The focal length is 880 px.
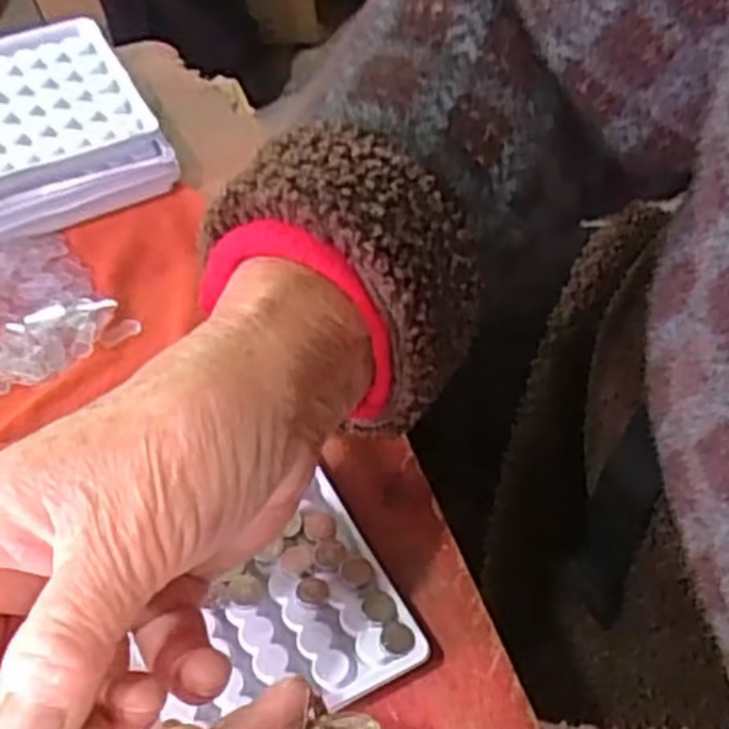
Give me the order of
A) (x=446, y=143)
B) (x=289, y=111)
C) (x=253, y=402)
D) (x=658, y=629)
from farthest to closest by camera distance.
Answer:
(x=289, y=111)
(x=658, y=629)
(x=446, y=143)
(x=253, y=402)

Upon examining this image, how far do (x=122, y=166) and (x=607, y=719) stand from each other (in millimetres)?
336

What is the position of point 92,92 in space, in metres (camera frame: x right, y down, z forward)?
(-0.125, -0.123, 0.455)

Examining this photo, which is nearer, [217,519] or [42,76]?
[217,519]

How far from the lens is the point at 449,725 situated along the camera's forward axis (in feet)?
0.89

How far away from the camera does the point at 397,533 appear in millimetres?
319

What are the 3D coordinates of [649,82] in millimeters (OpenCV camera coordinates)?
(88, -84, 280)

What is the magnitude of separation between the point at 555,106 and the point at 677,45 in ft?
0.18

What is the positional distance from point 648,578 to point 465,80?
20.8cm

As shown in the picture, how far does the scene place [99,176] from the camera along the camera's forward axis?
434 millimetres

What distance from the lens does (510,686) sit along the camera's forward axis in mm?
277

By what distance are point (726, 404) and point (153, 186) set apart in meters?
0.31

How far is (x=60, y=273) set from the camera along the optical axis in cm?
41.9

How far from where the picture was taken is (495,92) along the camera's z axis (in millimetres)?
302

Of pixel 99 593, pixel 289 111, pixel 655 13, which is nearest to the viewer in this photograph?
pixel 99 593

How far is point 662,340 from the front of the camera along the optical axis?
27.7 centimetres

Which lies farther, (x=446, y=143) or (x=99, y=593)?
(x=446, y=143)

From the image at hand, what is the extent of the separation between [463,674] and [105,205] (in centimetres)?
28.0

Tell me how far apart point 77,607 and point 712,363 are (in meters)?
0.17

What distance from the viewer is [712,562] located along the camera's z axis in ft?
0.80

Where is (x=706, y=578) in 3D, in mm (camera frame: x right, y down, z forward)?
(101, 63, 248)

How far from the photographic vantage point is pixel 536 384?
1.447ft

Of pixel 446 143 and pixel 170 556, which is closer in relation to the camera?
pixel 170 556
